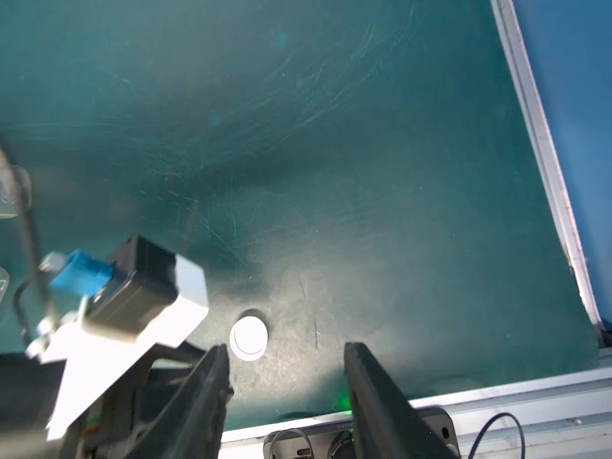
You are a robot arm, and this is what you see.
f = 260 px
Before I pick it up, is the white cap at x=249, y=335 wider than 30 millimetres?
Yes.
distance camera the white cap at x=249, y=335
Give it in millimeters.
293 millimetres.
